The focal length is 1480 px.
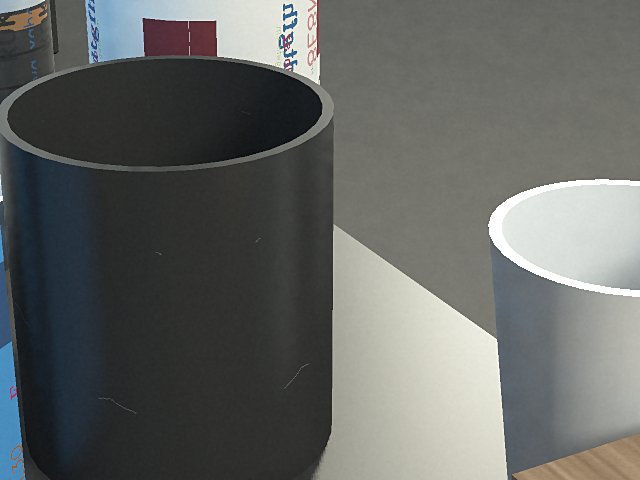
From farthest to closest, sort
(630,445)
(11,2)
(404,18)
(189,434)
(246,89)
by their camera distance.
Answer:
(404,18) → (11,2) → (246,89) → (189,434) → (630,445)

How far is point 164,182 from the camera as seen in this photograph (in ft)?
1.138

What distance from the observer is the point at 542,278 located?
32.7cm

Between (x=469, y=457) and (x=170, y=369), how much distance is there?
9.3 centimetres

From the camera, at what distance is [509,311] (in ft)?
1.123

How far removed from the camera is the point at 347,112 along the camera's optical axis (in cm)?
242.7

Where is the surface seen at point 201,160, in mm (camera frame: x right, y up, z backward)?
(-35, 23, -435)

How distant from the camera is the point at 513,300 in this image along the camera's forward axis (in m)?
0.339

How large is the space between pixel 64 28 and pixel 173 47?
96.94 inches

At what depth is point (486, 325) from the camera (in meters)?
1.763

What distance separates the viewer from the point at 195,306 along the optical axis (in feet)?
1.187

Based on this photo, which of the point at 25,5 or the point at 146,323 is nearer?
the point at 146,323

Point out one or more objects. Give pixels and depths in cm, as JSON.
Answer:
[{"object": "mug", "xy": [171, 268], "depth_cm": 35.6}]

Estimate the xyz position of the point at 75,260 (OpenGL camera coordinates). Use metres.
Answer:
(-0.060, -0.005, -0.360)

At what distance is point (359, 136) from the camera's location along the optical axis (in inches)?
91.67

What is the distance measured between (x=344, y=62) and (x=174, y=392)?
2321 mm

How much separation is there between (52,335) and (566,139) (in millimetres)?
2004
